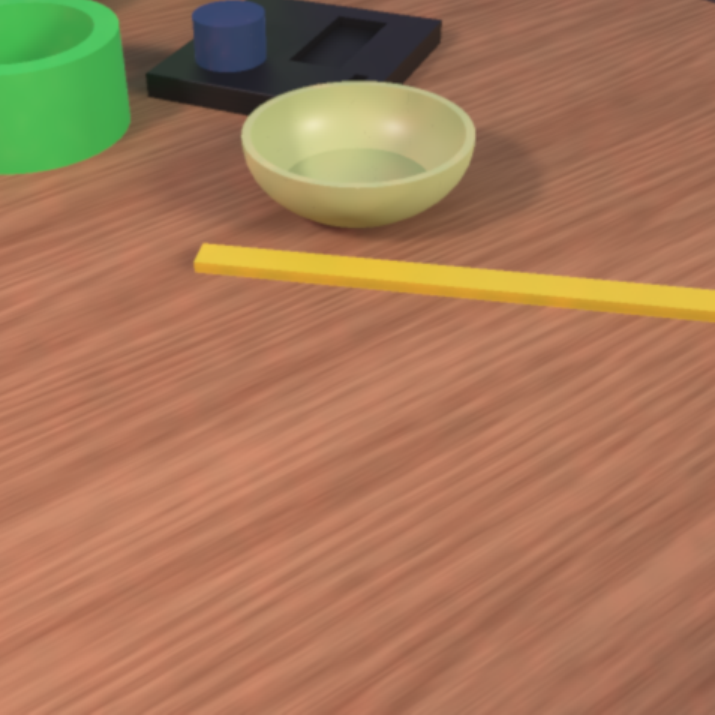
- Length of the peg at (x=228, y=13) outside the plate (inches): 1
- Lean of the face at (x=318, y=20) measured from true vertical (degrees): 89
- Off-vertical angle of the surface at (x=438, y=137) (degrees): 28
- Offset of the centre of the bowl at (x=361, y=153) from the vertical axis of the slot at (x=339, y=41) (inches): 6
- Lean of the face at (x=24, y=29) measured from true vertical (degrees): 0
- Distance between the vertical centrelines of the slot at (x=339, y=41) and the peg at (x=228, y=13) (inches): 2
